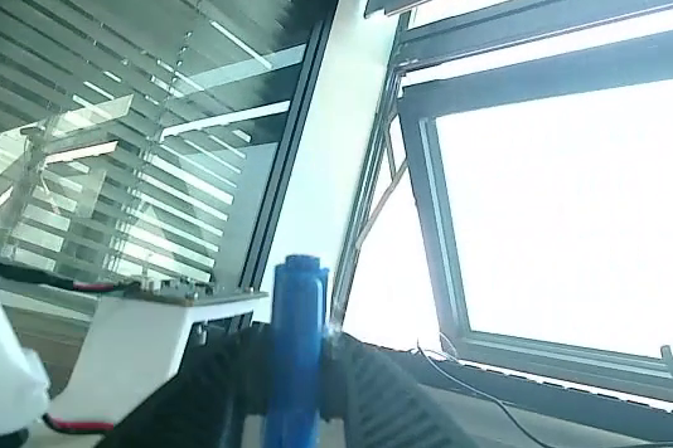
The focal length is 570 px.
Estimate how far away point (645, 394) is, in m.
0.84
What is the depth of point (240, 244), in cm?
81.1
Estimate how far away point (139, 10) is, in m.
0.75
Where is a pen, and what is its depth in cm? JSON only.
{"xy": [296, 295], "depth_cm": 12.2}
